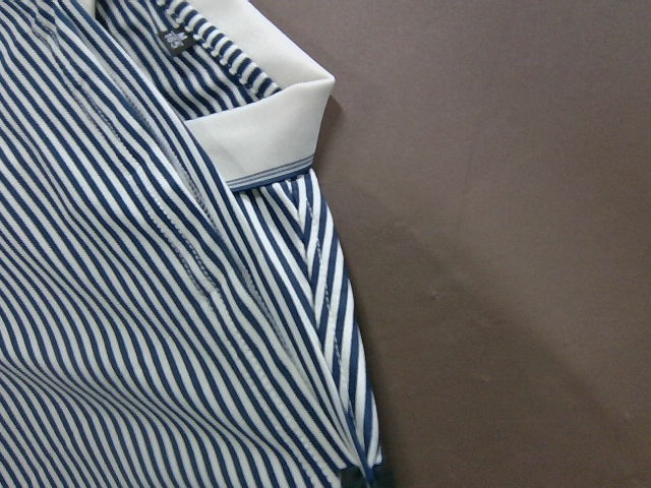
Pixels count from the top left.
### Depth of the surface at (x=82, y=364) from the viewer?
Close to 21.5 centimetres.

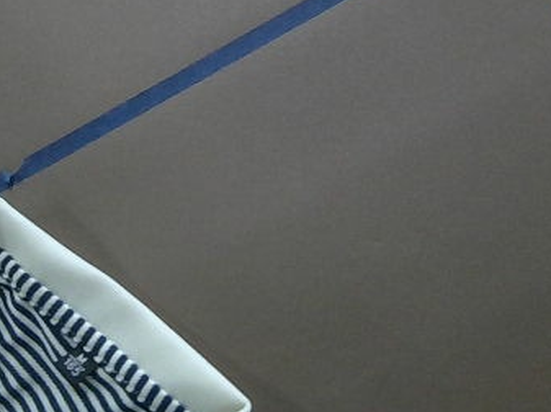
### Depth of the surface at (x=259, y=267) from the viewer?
Close to 34.0 centimetres.

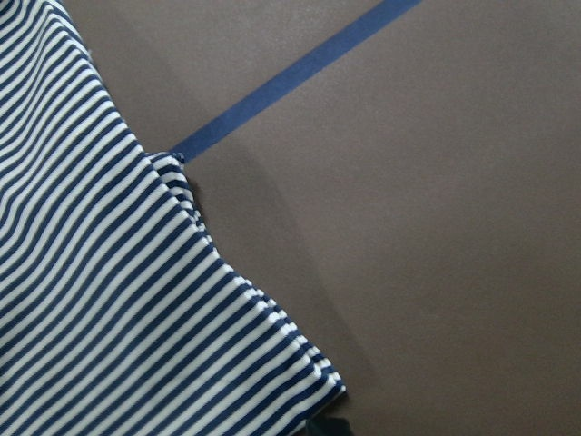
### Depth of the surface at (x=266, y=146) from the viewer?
Close to 18.0 centimetres.

